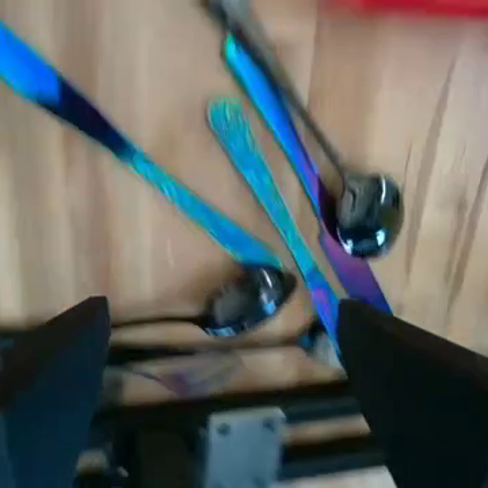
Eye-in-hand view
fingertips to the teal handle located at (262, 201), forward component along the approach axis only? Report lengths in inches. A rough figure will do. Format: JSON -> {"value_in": 6}
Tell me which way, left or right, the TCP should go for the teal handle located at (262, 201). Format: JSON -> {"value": "right"}
